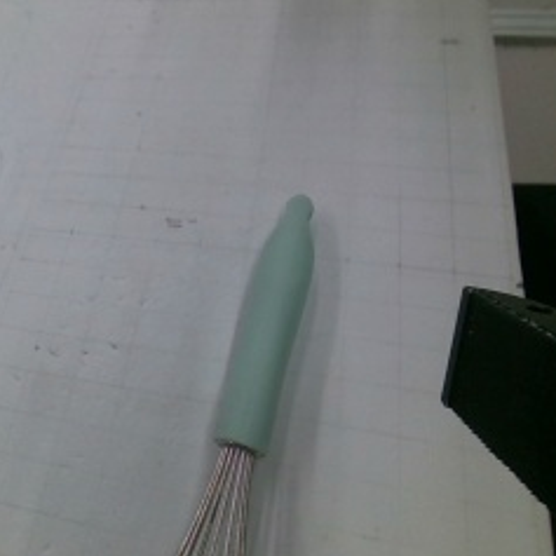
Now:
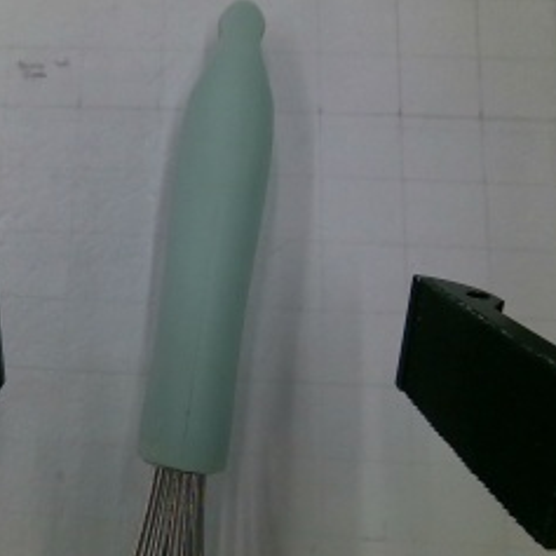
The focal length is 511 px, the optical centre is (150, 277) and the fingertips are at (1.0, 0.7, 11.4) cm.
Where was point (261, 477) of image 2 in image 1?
[293, 480]
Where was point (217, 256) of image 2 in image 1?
[271, 329]
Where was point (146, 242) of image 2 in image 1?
[231, 325]
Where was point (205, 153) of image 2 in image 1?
[270, 273]
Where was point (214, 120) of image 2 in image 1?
[277, 256]
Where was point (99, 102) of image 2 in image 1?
[211, 243]
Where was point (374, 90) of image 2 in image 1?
[383, 250]
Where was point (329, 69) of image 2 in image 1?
[354, 236]
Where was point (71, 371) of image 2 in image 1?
[175, 397]
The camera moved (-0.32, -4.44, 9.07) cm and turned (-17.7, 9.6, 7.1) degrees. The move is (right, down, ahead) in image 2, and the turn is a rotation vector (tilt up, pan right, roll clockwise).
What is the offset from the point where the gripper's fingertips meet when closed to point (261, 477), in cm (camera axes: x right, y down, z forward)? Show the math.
In image 1: (293, 480)
Lens distortion: small
With the camera's turn undone = (293, 480) rotated by (17.7, -9.6, -7.1) degrees = (210, 297)
Parallax in y = 297 - 477 = -180 px
Pixels from centre = 297 - 277 = 20 px
Depth = (focal length · move down - pixels from centre · move ahead) / parallax = (511 · (-4.44) - 20 · 9.07) / (-180) = (-2268.84 - 181.4) / (-180) = -2450.24 / (-180) = 13.6 cm
Right of the camera = (x - centre x) · depth / focal length = (261 - 150) · 13.6 / 511 = 3.0 cm
Down from the camera = (y - centre y) · depth / focal length = (477 - 277) · 13.6 / 511 = 5.3 cm
From the fingertips = (right, down, depth) - fingertips = (3.0, 5.3, 13.6) - (1.0, 0.7, 11.4) = (2.0, 4.6, 2.2) cm
Between the fingers? no
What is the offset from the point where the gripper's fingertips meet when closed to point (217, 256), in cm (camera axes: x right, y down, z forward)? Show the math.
In image 1: (271, 329)
Lens distortion: small
With the camera's turn undone = (271, 329) rotated by (17.7, -9.6, -7.1) degrees = (180, 160)
Parallax in y = 160 - 256 = -96 px
Pixels from centre = 160 - 277 = -117 px
Depth = (focal length · move down - pixels from centre · move ahead) / parallax = (511 · (-4.44) - (-117) · 9.07) / (-96) = (-2268.84 - (-1061.19)) / (-96) = -1207.65 / (-96) = 12.6 cm
Right of the camera = (x - centre x) · depth / focal length = (217 - 150) · 12.6 / 511 = 1.7 cm
Down from the camera = (y - centre y) · depth / focal length = (256 - 277) · 12.6 / 511 = -0.5 cm
From the fingertips = (right, down, depth) - fingertips = (1.7, -0.5, 12.6) - (1.0, 0.7, 11.4) = (0.7, -1.2, 1.2) cm
Between the fingers? no
